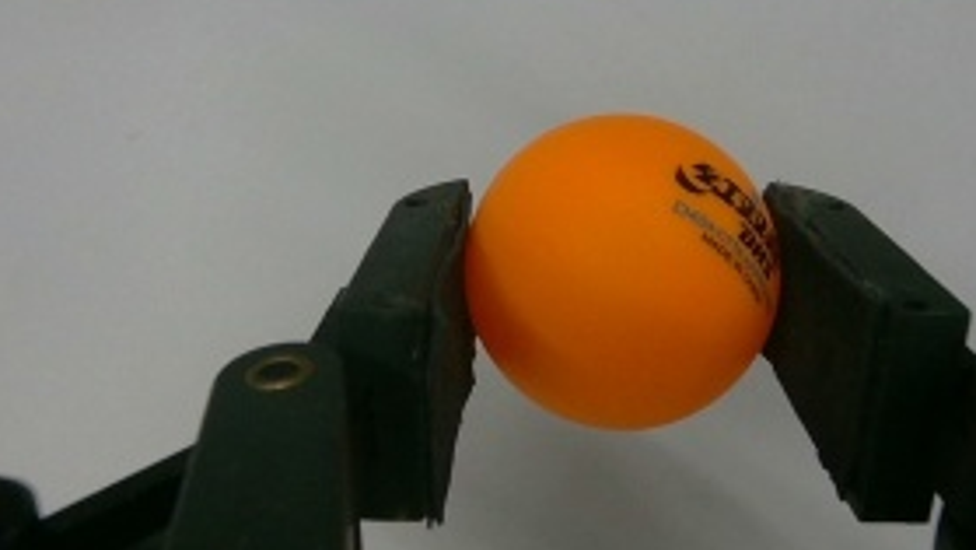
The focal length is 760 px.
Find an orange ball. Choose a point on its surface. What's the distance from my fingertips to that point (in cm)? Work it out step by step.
Where the fingertips would meet: at (614, 257), depth ~ 11.2 cm
Orange ball: at (620, 250), depth ~ 7.8 cm
Ahead = object depth - fingertip depth = 7.8 - 11.2 = -3.4 cm
Right of the fingertips ~ -0.2 cm
Down from the fingertips ~ -0.3 cm
Distance = sqrt(ahead**2 + right**2 + down**2) = sqrt((-3.4)**2 + (-0.2)**2 + (-0.3)**2) = 3.4 cm
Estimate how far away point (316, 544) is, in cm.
5.0
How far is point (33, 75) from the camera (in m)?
0.185
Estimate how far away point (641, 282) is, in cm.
7.8
